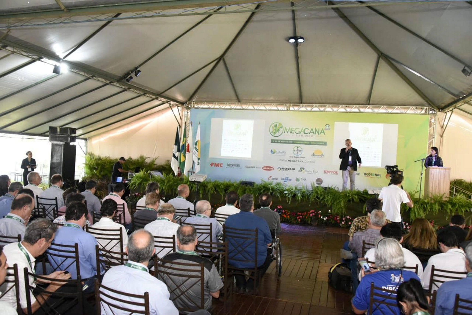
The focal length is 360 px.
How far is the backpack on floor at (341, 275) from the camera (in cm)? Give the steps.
Endpoints: (340, 262), (340, 290)
Actual span ≈ 33.5 cm
Span in the image = 290 − 262 = 28 px
Depth = focal length × actual span / span in the image = 360 × 33.5 / 28 = 430.7 cm
